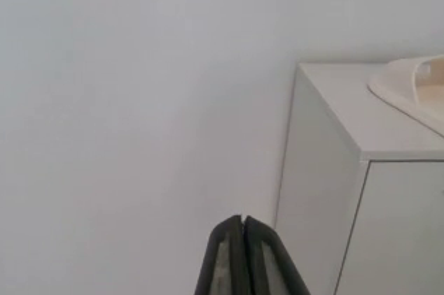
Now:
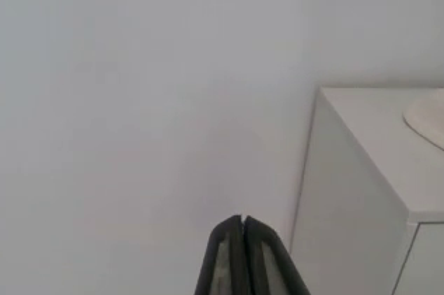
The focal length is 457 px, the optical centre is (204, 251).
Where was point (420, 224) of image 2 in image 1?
[371, 162]
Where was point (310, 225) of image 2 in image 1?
[291, 186]
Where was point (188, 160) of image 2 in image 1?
[184, 130]
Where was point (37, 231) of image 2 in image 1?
[49, 197]
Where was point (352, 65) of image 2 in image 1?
[325, 44]
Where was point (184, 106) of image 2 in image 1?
[179, 82]
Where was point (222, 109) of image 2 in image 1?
[212, 85]
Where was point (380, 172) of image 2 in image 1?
[341, 125]
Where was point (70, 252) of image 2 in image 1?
[79, 216]
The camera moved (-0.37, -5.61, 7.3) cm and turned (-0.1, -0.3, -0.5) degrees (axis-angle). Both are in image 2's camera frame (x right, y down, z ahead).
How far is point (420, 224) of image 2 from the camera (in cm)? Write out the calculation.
In image 1: (371, 162)
Lens distortion: small
Corrected for the turn = (371, 162) rotated by (0.1, 0.3, 0.5) degrees = (375, 162)
Shift in y = 162 - 224 = -62 px
Pixels from centre = 162 - 251 = -89 px
Depth = (focal length × move down - pixels from centre × move ahead) / shift = (457 × (-5.61) - (-89) × 7.3) / (-62) = (-2563.77 - (-649.7)) / (-62) = -1914.07 / (-62) = 30.9 cm
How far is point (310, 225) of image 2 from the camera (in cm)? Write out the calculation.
In image 1: (291, 186)
Lens distortion: small
Corrected for the turn = (291, 186) rotated by (0.1, 0.3, 0.5) degrees = (294, 186)
Shift in y = 186 - 225 = -39 px
Pixels from centre = 186 - 251 = -65 px
Depth = (focal length × move down - pixels from centre × move ahead) / shift = (457 × (-5.61) - (-65) × 7.3) / (-39) = (-2563.77 - (-474.5)) / (-39) = -2089.27 / (-39) = 53.6 cm
